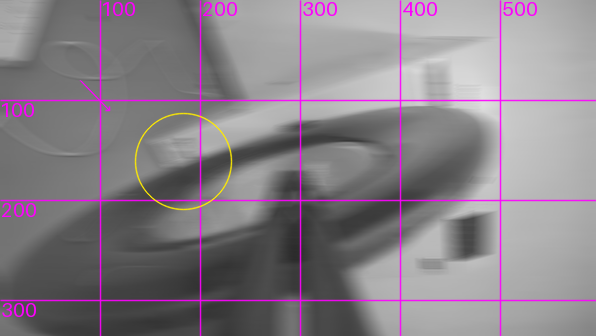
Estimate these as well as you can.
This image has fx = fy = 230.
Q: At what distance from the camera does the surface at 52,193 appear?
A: 45.4 centimeters
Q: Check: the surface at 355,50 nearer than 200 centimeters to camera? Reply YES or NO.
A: YES
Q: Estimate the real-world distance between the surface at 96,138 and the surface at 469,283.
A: 170.8 centimeters
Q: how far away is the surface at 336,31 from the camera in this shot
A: 94.8 centimeters
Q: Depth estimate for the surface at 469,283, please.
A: 118.0 centimeters
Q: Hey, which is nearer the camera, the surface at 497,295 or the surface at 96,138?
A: the surface at 96,138
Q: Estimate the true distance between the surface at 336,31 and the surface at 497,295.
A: 157.4 centimeters
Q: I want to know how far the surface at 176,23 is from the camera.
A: 85.5 centimeters
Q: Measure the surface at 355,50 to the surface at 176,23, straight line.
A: 71.8 centimeters
